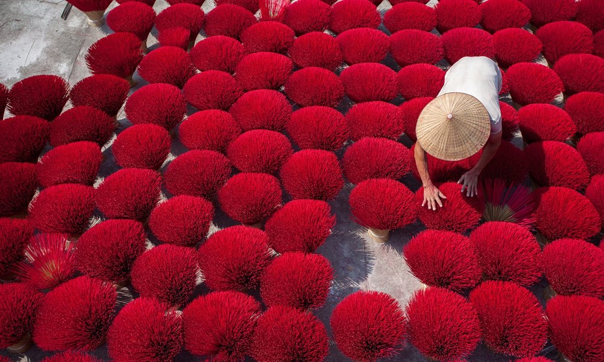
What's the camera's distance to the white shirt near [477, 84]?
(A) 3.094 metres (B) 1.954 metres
(A)
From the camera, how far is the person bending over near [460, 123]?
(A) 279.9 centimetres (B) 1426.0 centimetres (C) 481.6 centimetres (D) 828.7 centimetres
(A)
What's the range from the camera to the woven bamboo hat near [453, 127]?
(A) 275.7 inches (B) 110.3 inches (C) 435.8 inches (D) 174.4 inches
(B)
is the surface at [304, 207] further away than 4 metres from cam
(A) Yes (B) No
(B)
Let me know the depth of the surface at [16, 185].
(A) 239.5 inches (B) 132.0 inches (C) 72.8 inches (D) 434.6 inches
(B)
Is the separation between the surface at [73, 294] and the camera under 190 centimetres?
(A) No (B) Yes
(A)
